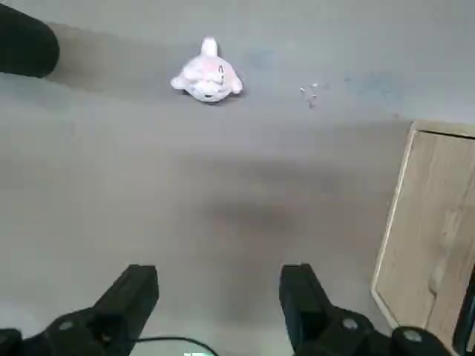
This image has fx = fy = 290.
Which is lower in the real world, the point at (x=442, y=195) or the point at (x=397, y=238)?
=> It's the point at (x=397, y=238).
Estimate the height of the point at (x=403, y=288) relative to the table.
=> Its height is 9.0 centimeters.
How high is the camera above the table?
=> It's 51.1 centimeters up.
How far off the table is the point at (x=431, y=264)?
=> Its height is 13.6 centimeters.
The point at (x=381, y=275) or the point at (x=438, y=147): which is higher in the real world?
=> It's the point at (x=438, y=147).
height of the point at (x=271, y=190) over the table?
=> It's 0.0 centimeters up.
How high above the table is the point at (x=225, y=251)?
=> It's 0.0 centimeters up.
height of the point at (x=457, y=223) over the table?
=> Its height is 16.1 centimeters.
